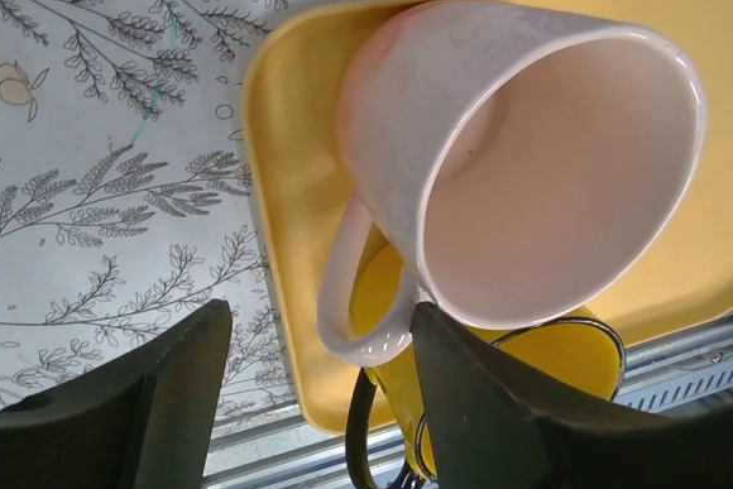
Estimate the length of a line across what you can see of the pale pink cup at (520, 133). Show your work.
True span ≈ 8.9 cm
Edges: (500, 328), (533, 8)
Span in the image = √((533 - 500)² + (328 - 8)²) = 322 px
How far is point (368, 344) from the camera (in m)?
0.155
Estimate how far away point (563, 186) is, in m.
0.167
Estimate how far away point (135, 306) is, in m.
0.215
